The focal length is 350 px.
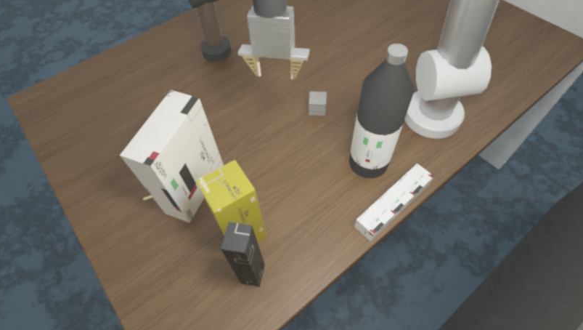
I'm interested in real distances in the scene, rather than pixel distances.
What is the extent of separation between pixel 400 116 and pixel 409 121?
9.54 inches

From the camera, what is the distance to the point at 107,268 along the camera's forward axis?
0.69 m

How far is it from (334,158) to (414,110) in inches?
8.81

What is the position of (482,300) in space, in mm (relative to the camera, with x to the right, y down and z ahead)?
(517, 367, 961)

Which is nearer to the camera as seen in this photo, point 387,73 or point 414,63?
point 387,73

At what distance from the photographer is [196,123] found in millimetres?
651

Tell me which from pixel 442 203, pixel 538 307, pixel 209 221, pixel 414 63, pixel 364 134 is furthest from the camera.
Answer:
pixel 442 203

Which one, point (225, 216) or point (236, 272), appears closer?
point (225, 216)

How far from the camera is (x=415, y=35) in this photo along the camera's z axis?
3.424 ft

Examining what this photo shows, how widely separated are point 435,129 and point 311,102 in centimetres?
29.2

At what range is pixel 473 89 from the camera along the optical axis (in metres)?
0.73

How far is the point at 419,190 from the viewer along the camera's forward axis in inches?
28.50

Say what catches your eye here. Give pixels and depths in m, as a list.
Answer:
- block (317, 103): 0.857 m
- box (174, 154): 0.613 m

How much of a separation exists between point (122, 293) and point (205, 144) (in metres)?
0.32

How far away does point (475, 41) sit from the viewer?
2.162 ft

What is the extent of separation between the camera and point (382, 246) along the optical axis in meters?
1.34

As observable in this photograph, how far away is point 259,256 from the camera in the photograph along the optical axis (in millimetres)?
619

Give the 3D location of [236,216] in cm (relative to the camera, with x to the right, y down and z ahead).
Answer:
(-9.1, 8.5, 58.2)
